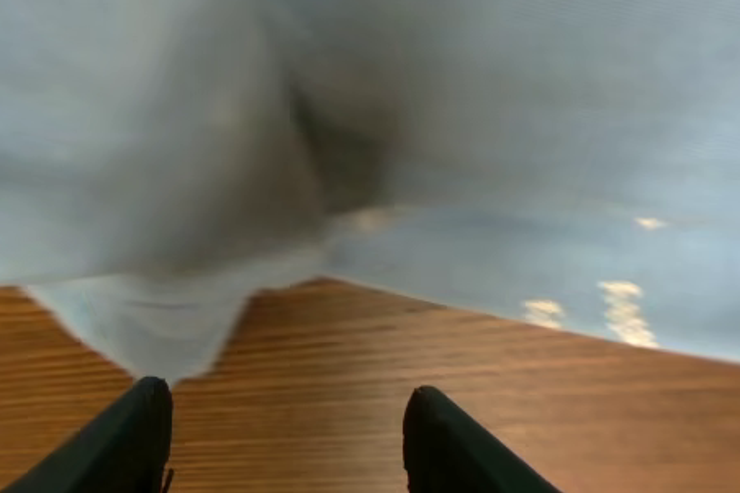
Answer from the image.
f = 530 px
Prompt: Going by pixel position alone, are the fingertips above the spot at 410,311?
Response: No.

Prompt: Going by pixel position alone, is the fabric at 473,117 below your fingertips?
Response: No.

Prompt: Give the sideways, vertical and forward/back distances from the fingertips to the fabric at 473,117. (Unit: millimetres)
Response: 49 millimeters to the right, 34 millimeters up and 69 millimeters forward from the fingertips.

